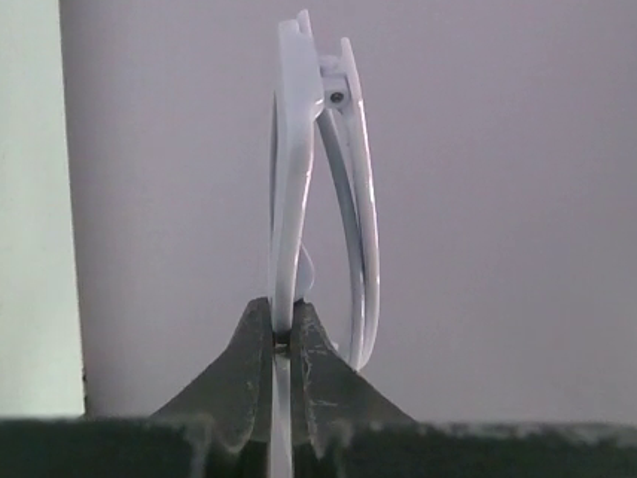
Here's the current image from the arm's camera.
Relative to the camera, the surface at 605,401 sits at a depth of 79.3 centimetres.
The surface at 411,213 lies at roughly 80.9 centimetres from the camera.
The distance between the lens and the surface at 223,246 is 83.6 centimetres.
The surface at 384,344 sits 82.0 centimetres from the camera.
From the viewpoint of this photo, the surface at 618,152 is 78.3 centimetres away.
Measured from the camera, the surface at 599,337 is 79.2 centimetres away.
